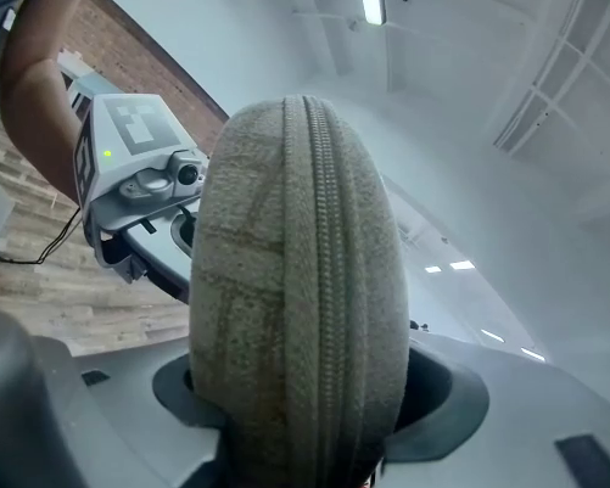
How much distance separates the camera from pixel (379, 87)?
(1) 0.43m
(2) 2.09m
(3) 0.73m
(4) 1.24m
2
What's the spatial distance between pixel (379, 87) and pixel (389, 184)?
(1) 1.64m
(2) 0.35m
(3) 0.75m
1
Report the depth value at pixel (410, 110).
(1) 2.79m
(2) 1.29m
(3) 1.90m
3
is pixel (364, 87) closer than 1.5m to the camera
(1) No
(2) Yes
1
If I'm looking through this camera, how far away is pixel (257, 82)?
(1) 1.09m
(2) 2.20m
2
How far is pixel (389, 184) from where the picture was taken?
(1) 2.02m
(2) 2.88m
1
